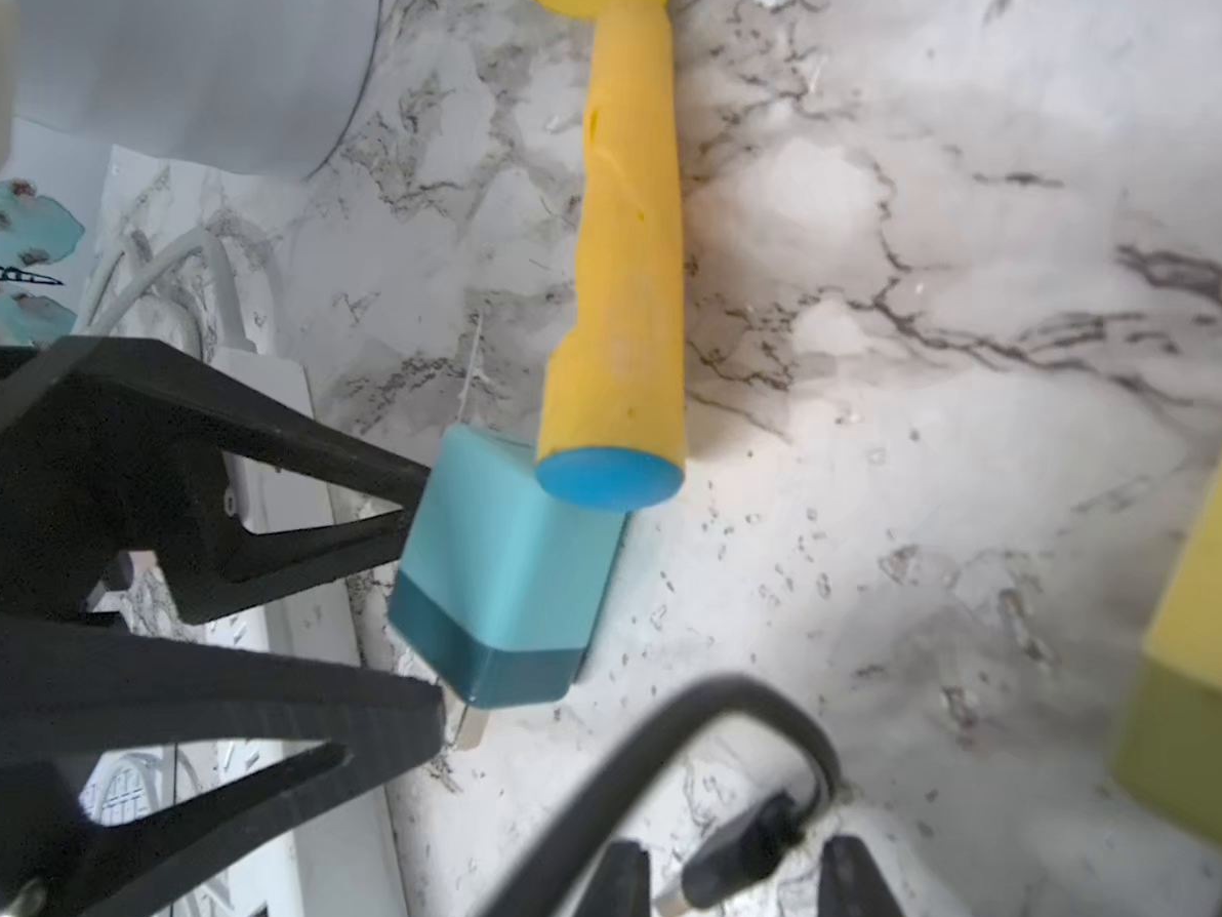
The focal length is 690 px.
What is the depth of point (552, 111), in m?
0.182
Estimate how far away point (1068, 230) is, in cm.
10.2
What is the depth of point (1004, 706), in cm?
10.0
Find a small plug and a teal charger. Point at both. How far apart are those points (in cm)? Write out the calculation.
Small plug: at (746, 848), depth ≈ 11.7 cm
Teal charger: at (507, 558), depth ≈ 13.0 cm
Difference in the image plane ≈ 6.3 cm
Depth difference = 13.0 - 11.7 = 1.3 cm
Total distance = sqrt(difference in the image plane^2 + depth difference^2) = sqrt(6.3^2 + 1.3^2) = 6.4 cm
